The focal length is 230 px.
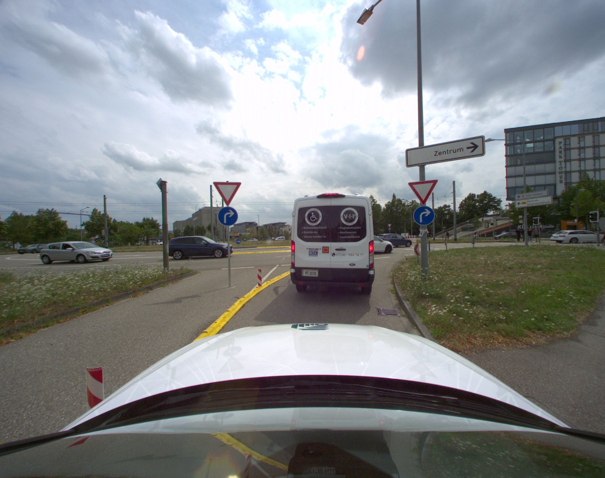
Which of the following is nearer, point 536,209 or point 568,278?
point 568,278

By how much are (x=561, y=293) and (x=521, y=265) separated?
13.5 feet

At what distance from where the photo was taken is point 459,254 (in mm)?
13367

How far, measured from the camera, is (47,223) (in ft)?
166

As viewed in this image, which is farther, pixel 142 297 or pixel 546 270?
pixel 546 270

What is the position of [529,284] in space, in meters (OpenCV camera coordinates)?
(5.50, 1.14, 5.58)

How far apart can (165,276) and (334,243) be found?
20.2ft

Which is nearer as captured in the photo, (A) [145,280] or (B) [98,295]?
(B) [98,295]

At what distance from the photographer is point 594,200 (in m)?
36.4

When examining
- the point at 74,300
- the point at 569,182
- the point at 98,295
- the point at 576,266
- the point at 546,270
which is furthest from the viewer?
the point at 569,182

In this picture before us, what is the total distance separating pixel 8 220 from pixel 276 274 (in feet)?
249

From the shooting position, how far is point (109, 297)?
537cm

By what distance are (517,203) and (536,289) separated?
69.7 ft

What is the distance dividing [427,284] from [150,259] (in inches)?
697

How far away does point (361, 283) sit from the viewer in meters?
5.05

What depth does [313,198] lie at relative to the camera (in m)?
5.41

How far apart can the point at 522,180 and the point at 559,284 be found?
76872 millimetres

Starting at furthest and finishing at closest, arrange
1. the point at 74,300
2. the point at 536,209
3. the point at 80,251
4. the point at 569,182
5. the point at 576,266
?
1. the point at 569,182
2. the point at 536,209
3. the point at 80,251
4. the point at 576,266
5. the point at 74,300

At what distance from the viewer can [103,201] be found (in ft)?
119

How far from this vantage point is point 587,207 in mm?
36588

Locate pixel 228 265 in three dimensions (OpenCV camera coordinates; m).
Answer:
(-4.12, 1.46, 11.85)

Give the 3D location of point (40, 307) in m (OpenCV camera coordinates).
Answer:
(-5.19, 1.34, 4.41)

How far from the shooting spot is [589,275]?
652cm
